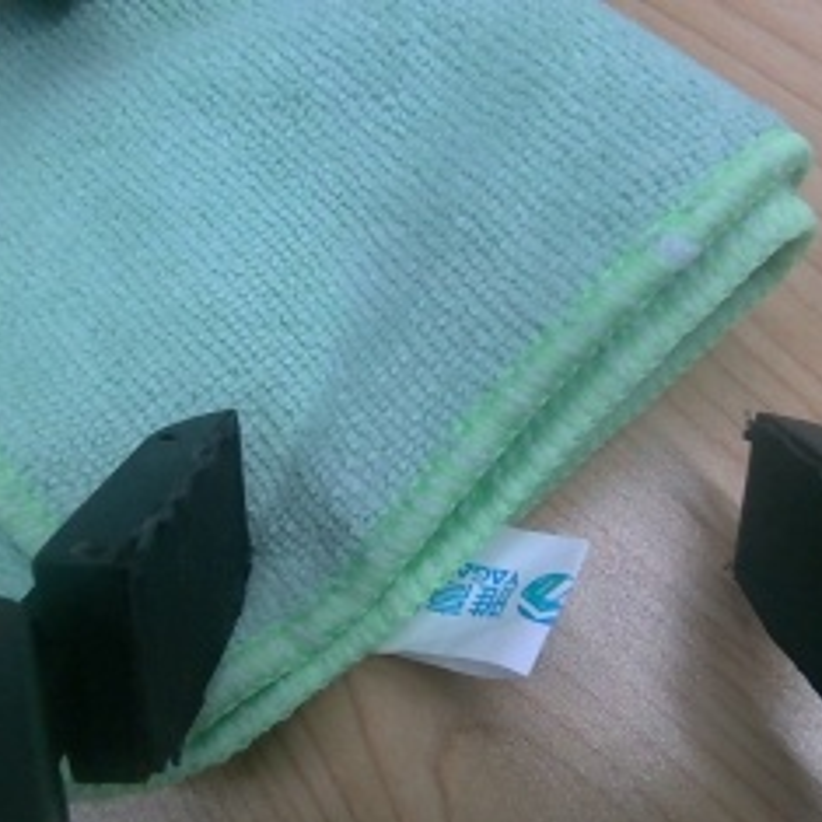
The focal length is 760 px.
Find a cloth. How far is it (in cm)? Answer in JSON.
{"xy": [386, 222], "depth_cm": 12.2}
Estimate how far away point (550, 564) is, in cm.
11.0
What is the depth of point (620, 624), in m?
0.106
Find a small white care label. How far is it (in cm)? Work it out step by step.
Position in the image: (477, 627)
Edges: (447, 666), (573, 540)
Apparent size = sqrt((573 - 447)**2 + (666 - 540)**2) = 178 px
Real size ~ 2.6 cm
Depth = focal length * real size / apparent size = 760 * 2.6 / 178 = 11.1 cm
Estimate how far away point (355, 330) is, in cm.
11.8
